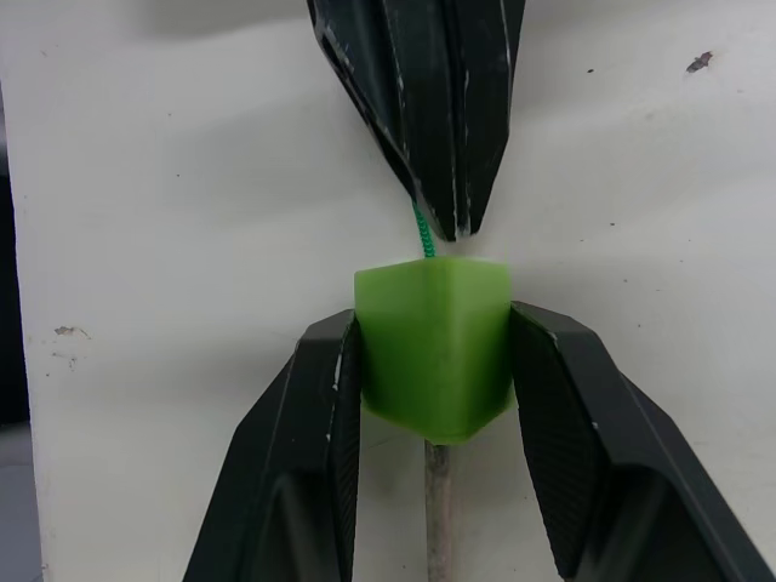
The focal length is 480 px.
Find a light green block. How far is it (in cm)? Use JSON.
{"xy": [432, 315], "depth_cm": 7.9}
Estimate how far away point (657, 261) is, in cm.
10.1
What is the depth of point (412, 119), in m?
0.07
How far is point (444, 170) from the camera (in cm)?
7.7
